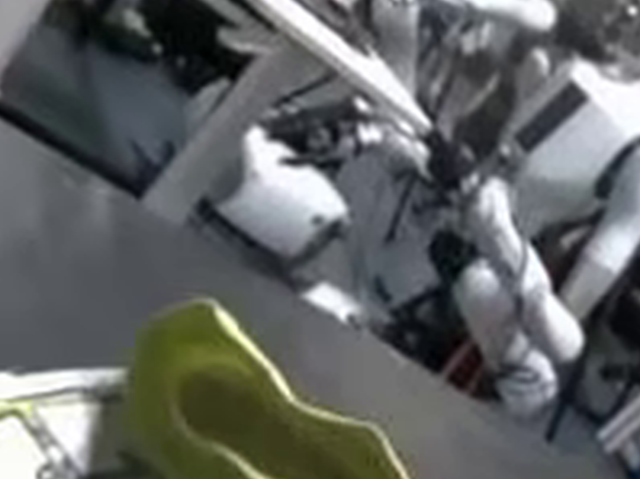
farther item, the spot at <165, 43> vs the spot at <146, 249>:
The spot at <165, 43>.
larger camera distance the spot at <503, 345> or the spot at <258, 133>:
The spot at <258, 133>.
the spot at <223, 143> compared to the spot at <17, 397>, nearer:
The spot at <17, 397>.
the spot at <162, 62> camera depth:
3.73 m.
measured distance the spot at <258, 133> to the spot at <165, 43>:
0.84 m.
